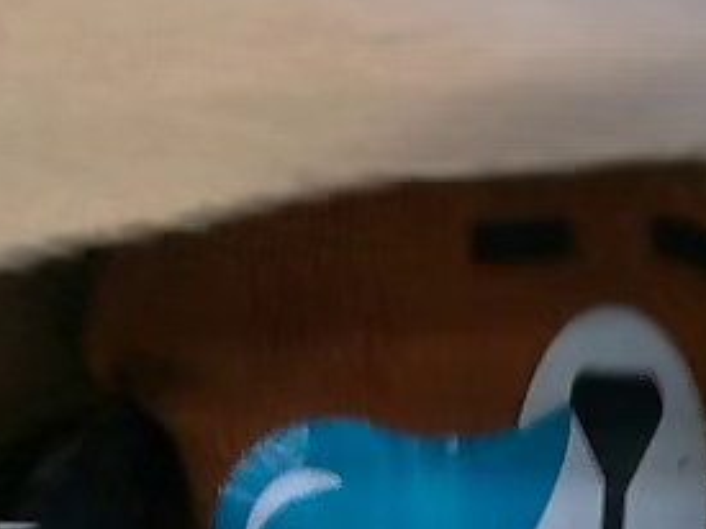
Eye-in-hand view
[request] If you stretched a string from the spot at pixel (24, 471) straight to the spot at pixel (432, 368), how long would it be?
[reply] 0.035 m.
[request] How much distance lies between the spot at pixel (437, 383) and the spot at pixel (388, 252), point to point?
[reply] 0.013 m.
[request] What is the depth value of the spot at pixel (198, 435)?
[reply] 0.090 m.
